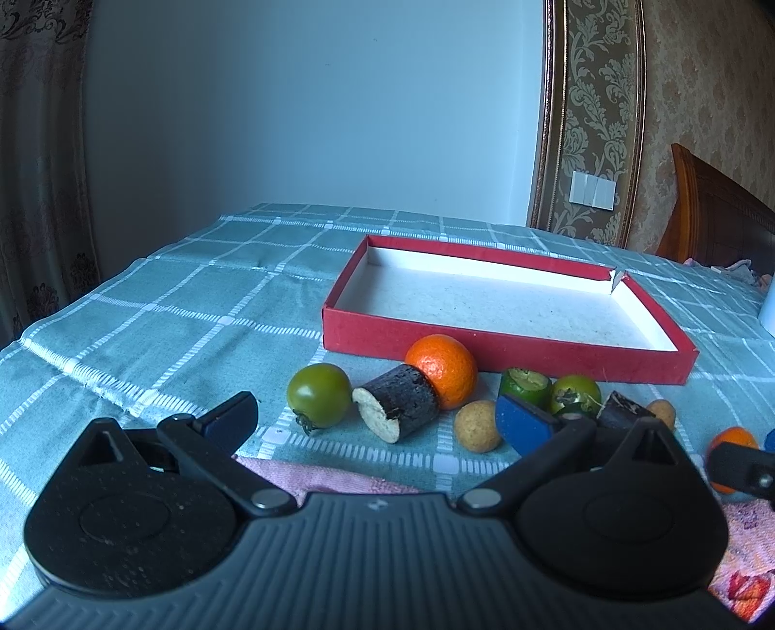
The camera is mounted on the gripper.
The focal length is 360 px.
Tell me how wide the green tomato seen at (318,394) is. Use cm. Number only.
3.5
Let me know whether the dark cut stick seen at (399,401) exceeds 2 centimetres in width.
Yes.
